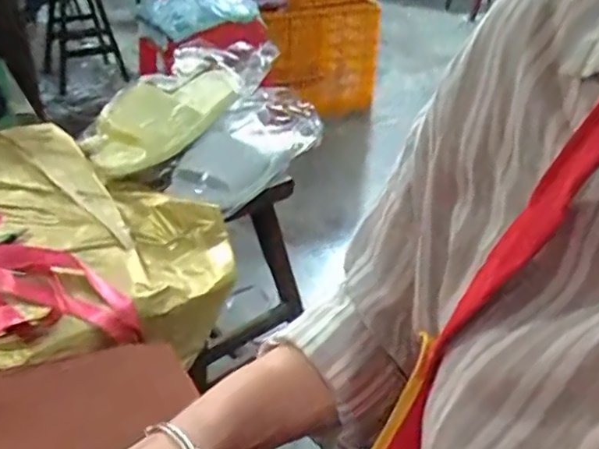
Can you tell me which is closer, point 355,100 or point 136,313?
point 136,313

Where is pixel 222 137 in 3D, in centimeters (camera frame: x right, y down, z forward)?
(-11.5, -13.0, 86.3)

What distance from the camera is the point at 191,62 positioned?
970mm

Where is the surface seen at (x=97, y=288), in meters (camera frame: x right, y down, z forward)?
(-0.197, 0.062, 0.560)

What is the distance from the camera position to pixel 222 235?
734 millimetres

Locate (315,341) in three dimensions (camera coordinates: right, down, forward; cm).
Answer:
(1.0, 7.1, 35.8)

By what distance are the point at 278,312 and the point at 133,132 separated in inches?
15.77

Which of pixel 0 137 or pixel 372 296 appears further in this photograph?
pixel 0 137

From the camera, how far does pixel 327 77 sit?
2459 millimetres

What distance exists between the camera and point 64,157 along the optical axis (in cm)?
81.0

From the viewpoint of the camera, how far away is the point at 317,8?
7.764ft

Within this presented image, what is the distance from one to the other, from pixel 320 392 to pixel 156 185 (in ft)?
1.747

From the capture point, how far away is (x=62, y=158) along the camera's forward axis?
0.804m

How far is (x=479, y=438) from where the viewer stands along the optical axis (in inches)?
8.33

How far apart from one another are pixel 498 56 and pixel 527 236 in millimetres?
86

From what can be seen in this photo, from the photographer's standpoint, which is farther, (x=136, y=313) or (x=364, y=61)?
(x=364, y=61)

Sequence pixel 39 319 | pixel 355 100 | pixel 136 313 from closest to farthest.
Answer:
1. pixel 39 319
2. pixel 136 313
3. pixel 355 100

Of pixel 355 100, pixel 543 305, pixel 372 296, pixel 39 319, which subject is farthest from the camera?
pixel 355 100

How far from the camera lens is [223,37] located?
162.2cm

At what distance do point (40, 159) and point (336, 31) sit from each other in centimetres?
194.7

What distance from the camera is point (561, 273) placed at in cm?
21.3

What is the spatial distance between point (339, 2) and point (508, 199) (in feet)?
7.693

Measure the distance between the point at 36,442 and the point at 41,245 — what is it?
218 mm
